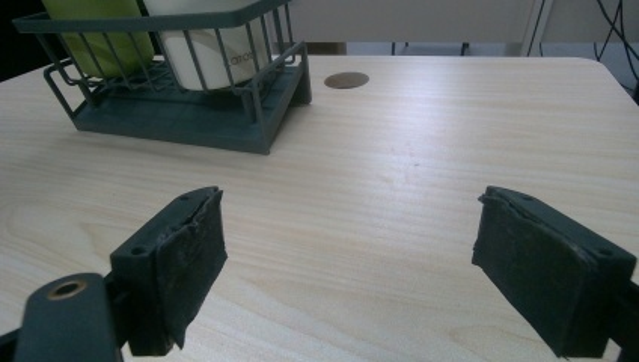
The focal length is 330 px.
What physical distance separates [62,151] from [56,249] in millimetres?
145

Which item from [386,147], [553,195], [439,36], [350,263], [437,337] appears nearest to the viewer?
[437,337]

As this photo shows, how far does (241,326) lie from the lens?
0.490 ft

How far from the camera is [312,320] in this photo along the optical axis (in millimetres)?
148

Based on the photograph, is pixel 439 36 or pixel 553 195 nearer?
pixel 553 195

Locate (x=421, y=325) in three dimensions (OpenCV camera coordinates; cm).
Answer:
(4.4, 6.3, 14.1)

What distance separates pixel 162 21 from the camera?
8.69 inches

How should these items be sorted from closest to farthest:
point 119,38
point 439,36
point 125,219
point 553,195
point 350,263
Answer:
point 350,263 < point 553,195 < point 125,219 < point 119,38 < point 439,36

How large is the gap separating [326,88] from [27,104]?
1.252ft

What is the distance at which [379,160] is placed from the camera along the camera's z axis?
0.789 feet

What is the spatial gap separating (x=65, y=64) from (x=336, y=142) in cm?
28.2

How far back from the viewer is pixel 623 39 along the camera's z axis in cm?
115.9

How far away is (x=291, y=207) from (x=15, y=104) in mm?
440

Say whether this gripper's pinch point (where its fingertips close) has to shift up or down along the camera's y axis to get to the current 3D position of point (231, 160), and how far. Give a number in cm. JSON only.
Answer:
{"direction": "up", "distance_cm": 2.3}

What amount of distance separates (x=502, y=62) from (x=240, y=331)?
15.07 inches

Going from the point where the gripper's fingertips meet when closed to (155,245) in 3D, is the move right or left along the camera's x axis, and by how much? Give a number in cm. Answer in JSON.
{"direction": "left", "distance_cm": 4.0}

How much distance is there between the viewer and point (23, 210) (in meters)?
0.235

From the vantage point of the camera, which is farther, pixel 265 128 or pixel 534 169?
pixel 265 128

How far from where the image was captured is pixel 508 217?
0.275 feet

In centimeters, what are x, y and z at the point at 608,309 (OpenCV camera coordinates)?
(5.7, 2.5, 6.4)

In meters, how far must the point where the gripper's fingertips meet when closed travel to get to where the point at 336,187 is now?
0.108

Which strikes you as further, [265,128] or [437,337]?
[265,128]

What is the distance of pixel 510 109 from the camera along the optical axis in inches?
11.05

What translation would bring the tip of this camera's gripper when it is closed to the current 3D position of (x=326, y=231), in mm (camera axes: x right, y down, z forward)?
(-5, 23, 78)

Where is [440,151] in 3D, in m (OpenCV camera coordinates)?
(0.090, -0.022, 0.242)

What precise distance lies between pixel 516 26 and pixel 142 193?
1539 mm

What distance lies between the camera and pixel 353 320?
0.146 metres
